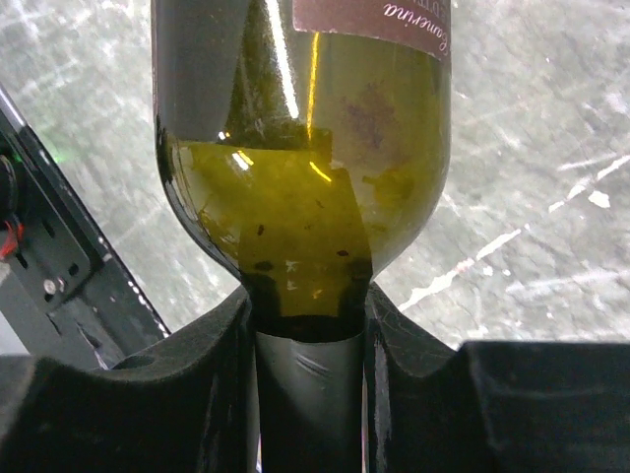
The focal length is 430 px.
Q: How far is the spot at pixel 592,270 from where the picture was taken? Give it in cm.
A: approx. 20 centimetres
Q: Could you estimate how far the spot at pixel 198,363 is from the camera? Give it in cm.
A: approx. 7 centimetres
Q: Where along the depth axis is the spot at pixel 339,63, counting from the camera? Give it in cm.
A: approx. 8 centimetres
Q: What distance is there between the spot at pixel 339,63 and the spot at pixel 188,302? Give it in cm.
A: approx. 24 centimetres
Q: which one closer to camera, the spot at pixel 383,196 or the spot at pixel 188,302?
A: the spot at pixel 383,196
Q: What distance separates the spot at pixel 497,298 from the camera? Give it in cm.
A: approx. 21 centimetres
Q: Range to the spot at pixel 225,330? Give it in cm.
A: approx. 9 centimetres
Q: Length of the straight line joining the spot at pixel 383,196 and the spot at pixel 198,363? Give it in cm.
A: approx. 5 centimetres
